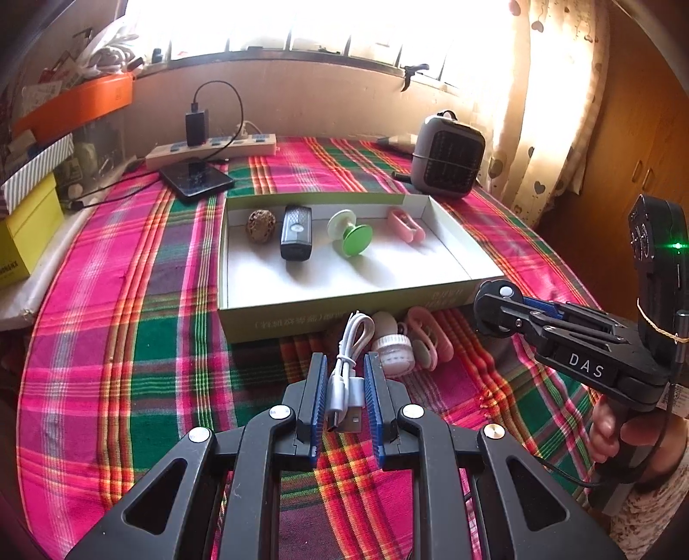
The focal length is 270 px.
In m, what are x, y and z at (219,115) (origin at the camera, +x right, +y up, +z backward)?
(-0.282, 0.402, -0.453)

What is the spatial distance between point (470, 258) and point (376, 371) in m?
0.21

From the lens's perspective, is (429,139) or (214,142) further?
(214,142)

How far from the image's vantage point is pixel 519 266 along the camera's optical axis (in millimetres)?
306

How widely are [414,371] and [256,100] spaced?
62.1cm

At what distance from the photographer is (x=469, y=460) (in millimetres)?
61

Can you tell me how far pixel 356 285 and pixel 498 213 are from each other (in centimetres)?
37.7

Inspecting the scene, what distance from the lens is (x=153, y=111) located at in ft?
1.21

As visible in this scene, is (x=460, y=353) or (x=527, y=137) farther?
(x=527, y=137)

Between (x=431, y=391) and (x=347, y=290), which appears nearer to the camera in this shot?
(x=431, y=391)

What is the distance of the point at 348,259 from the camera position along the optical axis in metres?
0.25

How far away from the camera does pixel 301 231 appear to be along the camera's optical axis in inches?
8.97

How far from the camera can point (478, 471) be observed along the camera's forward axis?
5.7 cm

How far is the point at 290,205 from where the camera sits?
258 mm

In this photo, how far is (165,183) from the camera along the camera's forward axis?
31.3 cm

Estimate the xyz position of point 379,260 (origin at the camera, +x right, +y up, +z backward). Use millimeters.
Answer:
(34, 31, -253)

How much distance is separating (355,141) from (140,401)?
64.2 centimetres

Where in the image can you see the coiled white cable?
[347, 366]
